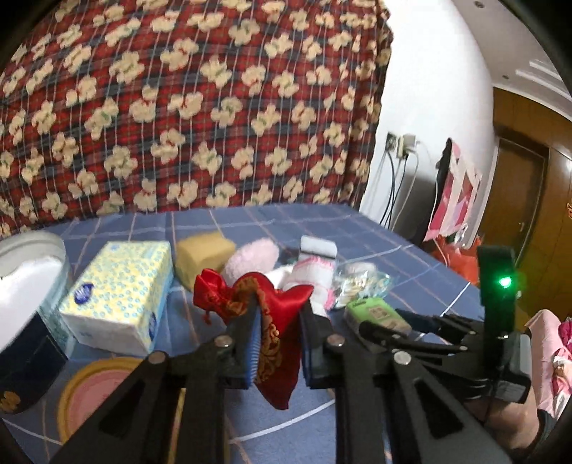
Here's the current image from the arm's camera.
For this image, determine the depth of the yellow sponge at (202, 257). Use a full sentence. Measured from the camera, the yellow sponge at (202, 257) is 227 mm away.
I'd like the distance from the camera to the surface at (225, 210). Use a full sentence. The camera sees the surface at (225, 210) at a depth of 514 mm.
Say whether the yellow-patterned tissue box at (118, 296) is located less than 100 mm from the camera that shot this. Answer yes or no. No.
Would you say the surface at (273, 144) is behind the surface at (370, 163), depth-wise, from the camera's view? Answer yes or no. No.
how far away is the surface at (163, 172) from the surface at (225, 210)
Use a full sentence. From the surface at (225, 210) to the surface at (163, 172) it is 176 mm.
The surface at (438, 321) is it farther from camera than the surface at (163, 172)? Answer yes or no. No.
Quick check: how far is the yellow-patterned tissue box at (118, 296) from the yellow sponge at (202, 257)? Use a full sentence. The yellow-patterned tissue box at (118, 296) and the yellow sponge at (202, 257) are 102 mm apart.
